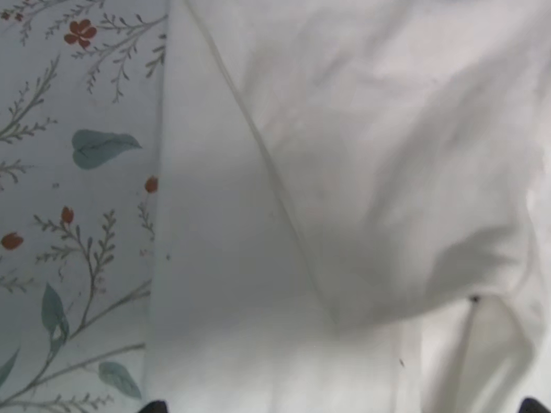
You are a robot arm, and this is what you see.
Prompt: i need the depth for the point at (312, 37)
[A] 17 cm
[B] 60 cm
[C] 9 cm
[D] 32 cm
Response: [A] 17 cm

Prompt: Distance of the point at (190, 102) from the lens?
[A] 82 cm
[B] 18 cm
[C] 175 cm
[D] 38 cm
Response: [B] 18 cm

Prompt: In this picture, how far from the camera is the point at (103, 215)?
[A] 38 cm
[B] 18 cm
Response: [B] 18 cm

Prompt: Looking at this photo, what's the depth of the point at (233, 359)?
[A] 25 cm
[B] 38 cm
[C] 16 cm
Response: [C] 16 cm

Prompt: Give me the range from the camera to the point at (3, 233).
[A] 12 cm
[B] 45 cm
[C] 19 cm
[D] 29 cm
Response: [C] 19 cm

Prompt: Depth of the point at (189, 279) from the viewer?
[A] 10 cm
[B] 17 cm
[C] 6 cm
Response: [B] 17 cm

